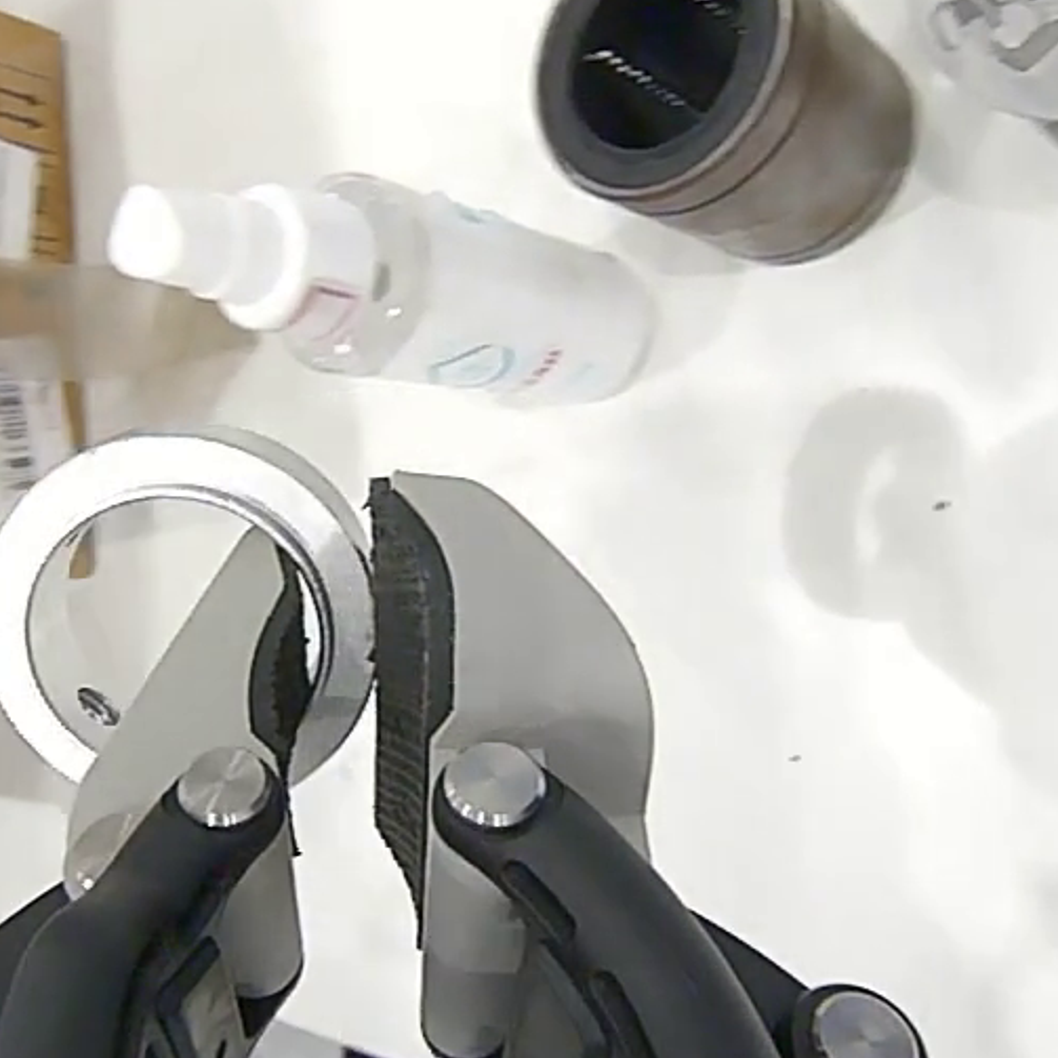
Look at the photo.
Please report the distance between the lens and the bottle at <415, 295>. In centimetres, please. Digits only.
18.9
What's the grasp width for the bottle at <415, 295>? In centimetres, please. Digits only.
3.7
